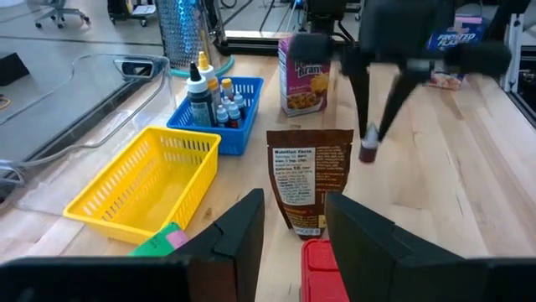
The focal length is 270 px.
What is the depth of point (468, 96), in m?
0.500
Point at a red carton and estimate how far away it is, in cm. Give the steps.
Pixel: (304, 78)
Edge pixels: (279, 77), (328, 75)
Size in the image = sqrt((328 - 279)^2 + (77 - 75)^2) = 49 px
True size: about 7.9 cm
Depth = focal length * true size / size in the image = 270 * 7.9 / 49 = 43.5 cm
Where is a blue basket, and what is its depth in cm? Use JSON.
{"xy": [246, 85], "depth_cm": 46.8}
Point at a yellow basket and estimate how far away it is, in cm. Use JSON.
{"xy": [144, 194], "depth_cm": 35.1}
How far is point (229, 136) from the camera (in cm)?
36.8
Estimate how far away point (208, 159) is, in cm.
32.1
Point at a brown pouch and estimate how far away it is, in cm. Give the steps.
Pixel: (307, 152)
Edge pixels: (271, 184), (345, 184)
Size in the image = 345 - 271 = 74 px
True size: about 7.2 cm
Depth = focal length * true size / size in the image = 270 * 7.2 / 74 = 26.3 cm
